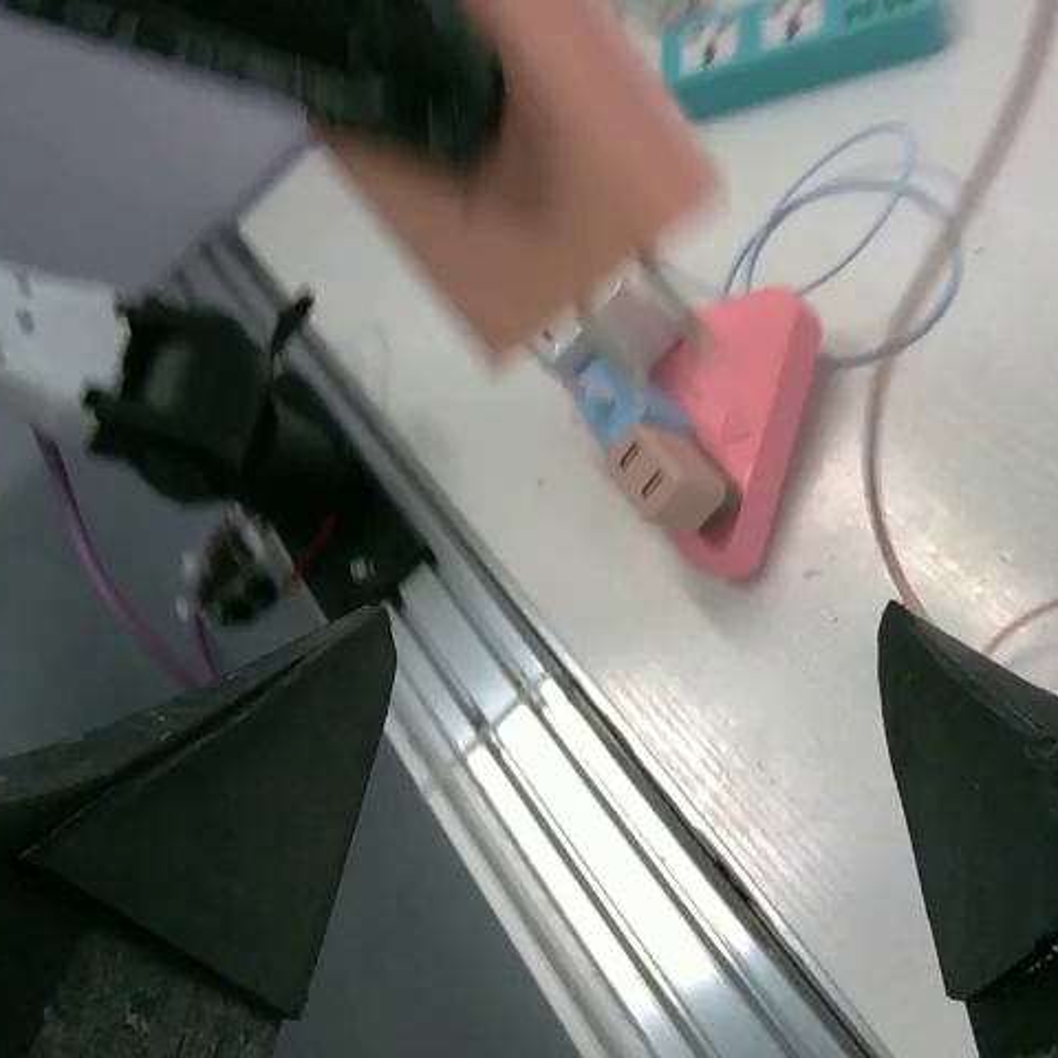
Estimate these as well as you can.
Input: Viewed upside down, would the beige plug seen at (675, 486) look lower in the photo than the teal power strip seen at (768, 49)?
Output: no
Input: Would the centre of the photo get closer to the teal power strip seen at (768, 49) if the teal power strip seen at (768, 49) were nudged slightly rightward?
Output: no
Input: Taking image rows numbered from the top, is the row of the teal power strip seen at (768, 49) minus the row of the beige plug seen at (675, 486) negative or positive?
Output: negative
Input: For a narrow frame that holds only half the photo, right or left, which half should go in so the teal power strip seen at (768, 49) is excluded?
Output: left
